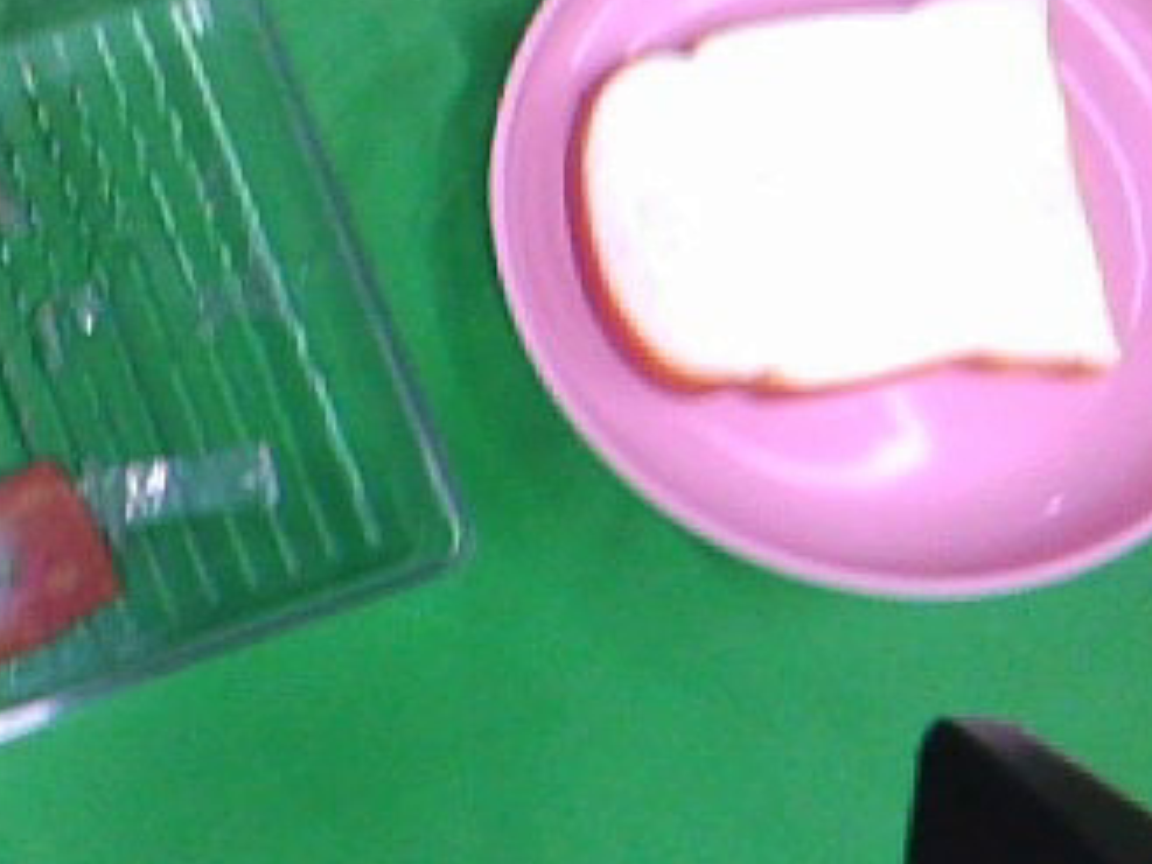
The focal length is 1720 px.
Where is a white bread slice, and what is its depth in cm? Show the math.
Position in the image: (831, 197)
Opposite edges: (584, 251), (1072, 173)
Size in pixels = √((1072 − 584)² + (251 − 173)²) = 494 px
Physical size ≈ 12.9 cm
Distance from the camera = focal length × physical size ÷ size in pixels = 1720 × 12.9 ÷ 494 = 44.9 cm
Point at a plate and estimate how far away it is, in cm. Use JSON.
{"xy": [940, 484], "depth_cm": 45.6}
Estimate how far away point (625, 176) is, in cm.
44.7
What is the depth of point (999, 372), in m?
0.461
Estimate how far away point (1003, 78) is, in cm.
45.6
